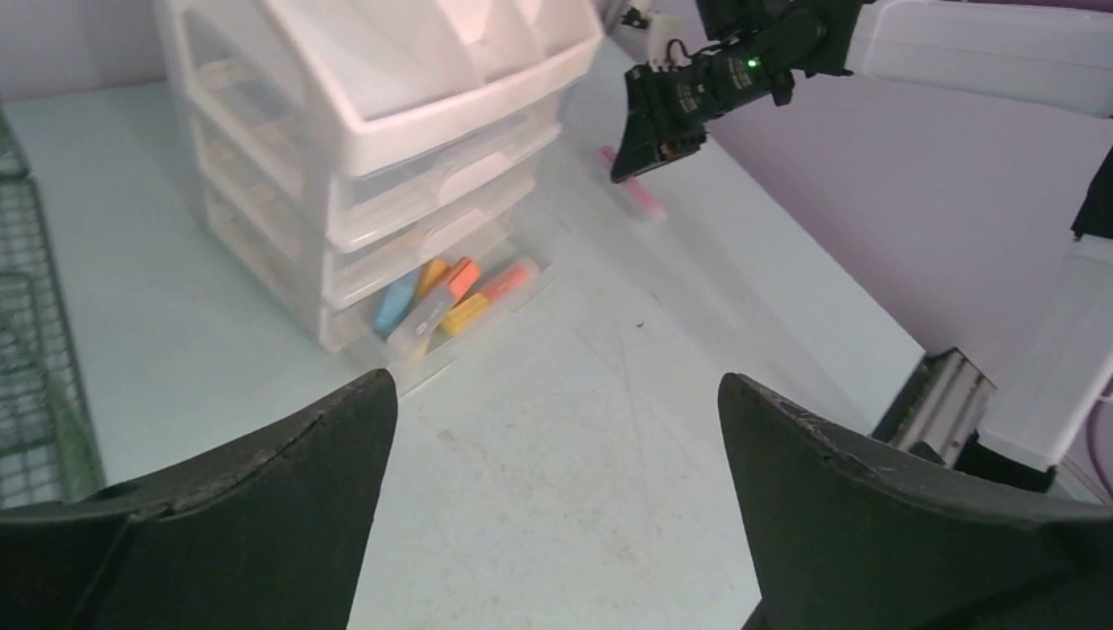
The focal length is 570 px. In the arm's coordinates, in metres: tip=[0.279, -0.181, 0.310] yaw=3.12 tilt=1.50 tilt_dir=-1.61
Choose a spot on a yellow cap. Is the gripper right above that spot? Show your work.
Yellow cap: pixel (469, 309)
Spot straight below the gripper: (402, 587)
Offset right in the picture: about 0.018 m
Offset up in the picture: about 0.217 m
Picture right, in the arm's axes = (cos(yaw), sin(yaw)) = (cos(3.12), sin(3.12)) = (-1.000, 0.022)
Picture up, in the arm's axes = (-sin(yaw), cos(yaw)) = (-0.022, -1.000)
Move = offset right * picture right + offset up * picture up = 0.018 * (-1.000, 0.022) + 0.217 * (-0.022, -1.000) = (-0.023, -0.217) m
Goal = tip + move = (0.279, -0.181) + (-0.023, -0.217) = (0.256, -0.398) m
Distance to move = sqrt((-0.023)^2 + (-0.217)^2) = 0.218 m
Lined up (within 0.02 m)? 0.218 >= 0.02, so no
